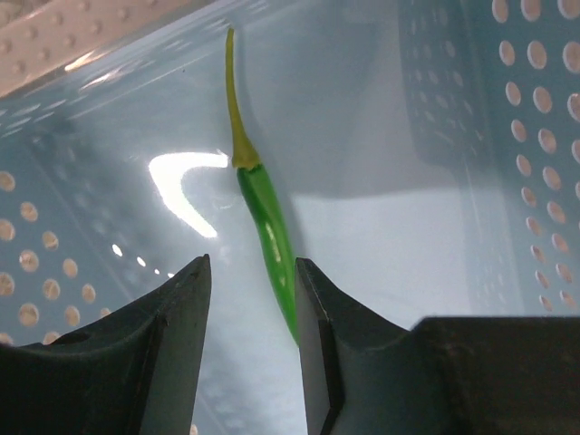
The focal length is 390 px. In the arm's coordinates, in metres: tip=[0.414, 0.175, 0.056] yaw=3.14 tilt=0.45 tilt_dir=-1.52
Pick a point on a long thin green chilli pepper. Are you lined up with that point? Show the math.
Long thin green chilli pepper: pixel (256, 188)
Going straight down, the gripper lands at: (257, 231)
Offset right in the image ~ 0.001 m
Offset up in the image ~ 0.021 m
Image right, in the arm's axes = (cos(yaw), sin(yaw)) = (cos(3.14), sin(3.14)) = (-1.000, 0.002)
Image up, in the arm's axes = (-sin(yaw), cos(yaw)) = (-0.002, -1.000)
Move = offset right * image right + offset up * image up = 0.001 * (-1.000, 0.002) + 0.021 * (-0.002, -1.000) = (-0.001, -0.021) m
New position = tip + move = (0.414, 0.175) + (-0.001, -0.021) = (0.413, 0.154) m
Distance to move = sqrt((-0.001)**2 + (-0.021)**2) = 0.021 m
Lined up (within 0.02 m)? 0.021 >= 0.02, so no
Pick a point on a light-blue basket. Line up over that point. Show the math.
Light-blue basket: pixel (443, 115)
Going straight down, the gripper lands at: (257, 231)
Offset right in the image ~ 0.080 m
Offset up in the image ~ 0.048 m
Image right, in the arm's axes = (cos(yaw), sin(yaw)) = (cos(3.14), sin(3.14)) = (-1.000, 0.002)
Image up, in the arm's axes = (-sin(yaw), cos(yaw)) = (-0.002, -1.000)
Move = offset right * image right + offset up * image up = 0.080 * (-1.000, 0.002) + 0.048 * (-0.002, -1.000) = (-0.080, -0.048) m
New position = tip + move = (0.414, 0.175) + (-0.080, -0.048) = (0.334, 0.127) m
Distance to move = sqrt((-0.080)**2 + (-0.048)**2) = 0.093 m
Already lined up (within 0.02 m)? 0.093 >= 0.02, so no
